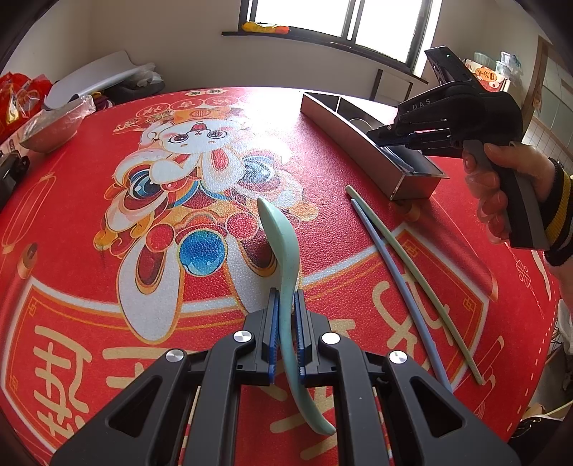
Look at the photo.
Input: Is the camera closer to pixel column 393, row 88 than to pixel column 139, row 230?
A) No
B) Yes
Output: A
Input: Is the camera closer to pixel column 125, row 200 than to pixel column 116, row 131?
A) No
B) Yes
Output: B
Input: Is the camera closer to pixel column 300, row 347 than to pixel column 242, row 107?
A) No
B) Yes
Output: B
